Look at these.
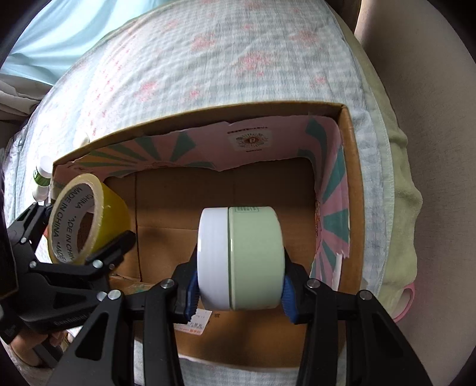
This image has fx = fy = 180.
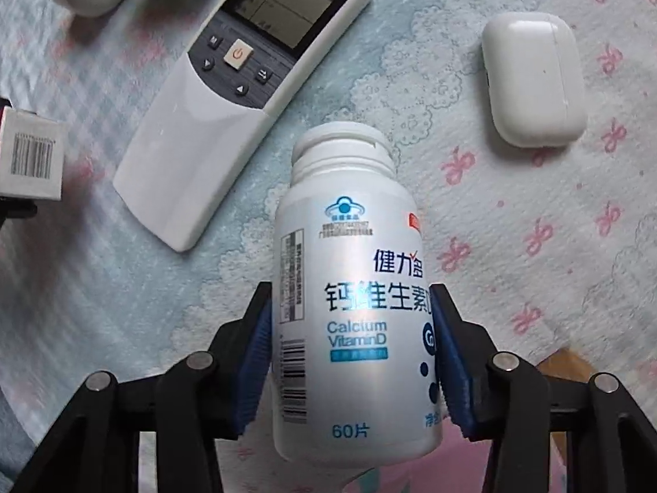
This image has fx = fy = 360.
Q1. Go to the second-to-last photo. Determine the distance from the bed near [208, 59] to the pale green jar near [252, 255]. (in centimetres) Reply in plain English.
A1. roughly 26.0cm

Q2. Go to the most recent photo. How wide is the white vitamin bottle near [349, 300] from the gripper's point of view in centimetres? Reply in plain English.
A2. I'd say 4.5cm.

